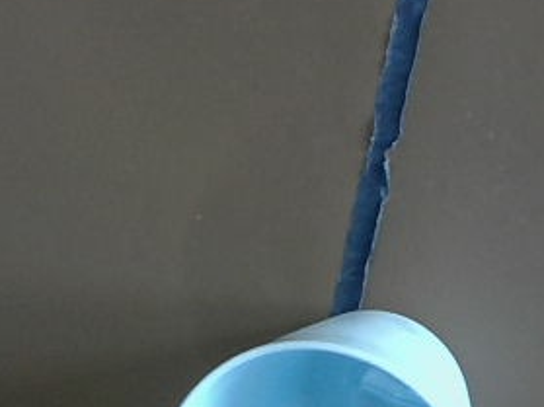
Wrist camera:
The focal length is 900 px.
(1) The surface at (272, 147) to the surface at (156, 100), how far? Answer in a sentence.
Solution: Going straight from the surface at (272, 147) to the surface at (156, 100) covers 4.3 centimeters.
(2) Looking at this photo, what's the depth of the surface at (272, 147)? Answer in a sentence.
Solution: The distance from the camera to the surface at (272, 147) is 29.1 centimeters.
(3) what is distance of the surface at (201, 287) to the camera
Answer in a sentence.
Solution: From the viewpoint of this photo, the surface at (201, 287) is 30.3 centimeters away.
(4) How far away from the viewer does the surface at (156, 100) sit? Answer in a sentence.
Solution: Relative to the camera, the surface at (156, 100) sits at a depth of 30.2 centimeters.
